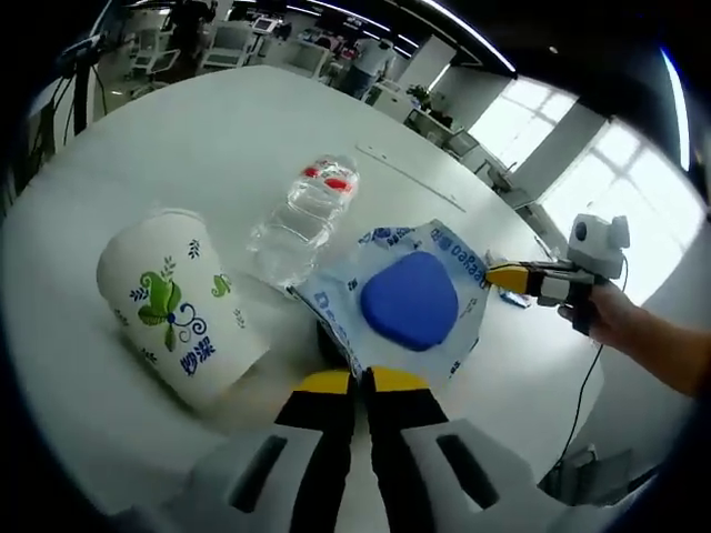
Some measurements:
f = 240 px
Which of point (187, 247) or point (459, 153) is the shorter distance from the camera?
a: point (187, 247) b: point (459, 153)

a

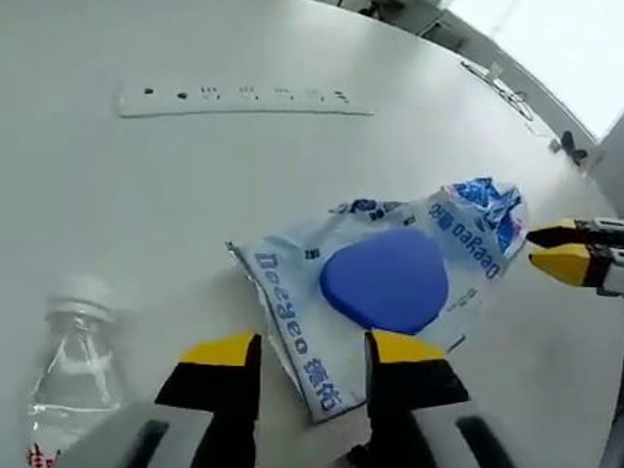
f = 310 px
Which of point (276, 225) or point (156, 2) is the shorter distance from the camera?
a: point (276, 225) b: point (156, 2)

a

